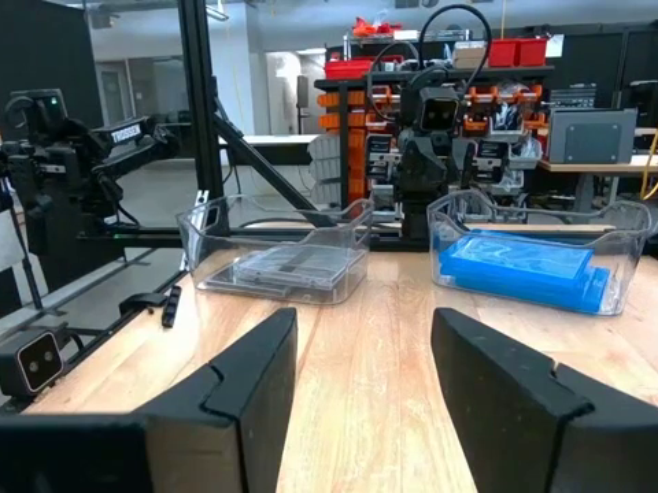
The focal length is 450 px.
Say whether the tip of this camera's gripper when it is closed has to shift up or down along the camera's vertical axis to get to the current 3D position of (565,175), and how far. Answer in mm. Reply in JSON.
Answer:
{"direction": "up", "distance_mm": 370}

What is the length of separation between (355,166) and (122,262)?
1.90m

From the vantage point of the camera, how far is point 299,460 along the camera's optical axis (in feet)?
1.05

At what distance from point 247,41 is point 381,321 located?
4.36 m

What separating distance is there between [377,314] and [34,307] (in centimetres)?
264.8

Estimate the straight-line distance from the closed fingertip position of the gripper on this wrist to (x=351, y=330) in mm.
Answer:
401

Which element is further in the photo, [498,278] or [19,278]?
[19,278]

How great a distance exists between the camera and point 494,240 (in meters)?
0.63

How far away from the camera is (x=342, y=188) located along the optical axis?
2.70 m

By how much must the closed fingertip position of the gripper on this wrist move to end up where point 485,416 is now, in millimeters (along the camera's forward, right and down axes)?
(-29, 19, 11)

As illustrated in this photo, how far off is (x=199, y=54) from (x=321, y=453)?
0.64 meters

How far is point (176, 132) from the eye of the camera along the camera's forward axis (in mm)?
738

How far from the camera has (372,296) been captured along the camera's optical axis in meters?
0.59

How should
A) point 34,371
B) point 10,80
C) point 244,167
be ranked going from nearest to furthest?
point 34,371 < point 244,167 < point 10,80

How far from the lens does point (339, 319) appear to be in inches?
20.82

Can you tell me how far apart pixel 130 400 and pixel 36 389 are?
85mm

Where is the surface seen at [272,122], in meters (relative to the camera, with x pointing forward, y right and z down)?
(4.432, -0.563, -1.228)

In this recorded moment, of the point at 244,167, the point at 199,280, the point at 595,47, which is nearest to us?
the point at 199,280

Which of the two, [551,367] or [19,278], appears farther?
[19,278]

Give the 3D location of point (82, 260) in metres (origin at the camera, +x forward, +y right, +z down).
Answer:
(2.960, -1.645, 0.096)

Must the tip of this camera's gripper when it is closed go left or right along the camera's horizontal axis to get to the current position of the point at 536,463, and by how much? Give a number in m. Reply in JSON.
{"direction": "right", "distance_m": 0.021}

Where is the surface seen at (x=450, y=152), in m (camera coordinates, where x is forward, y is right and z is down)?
(0.573, 0.155, -0.120)

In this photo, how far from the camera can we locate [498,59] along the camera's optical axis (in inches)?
84.18

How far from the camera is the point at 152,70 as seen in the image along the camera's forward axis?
394.0cm

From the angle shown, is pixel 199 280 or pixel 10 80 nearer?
pixel 199 280

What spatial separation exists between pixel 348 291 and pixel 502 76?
187.5cm

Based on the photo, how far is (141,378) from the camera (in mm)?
423
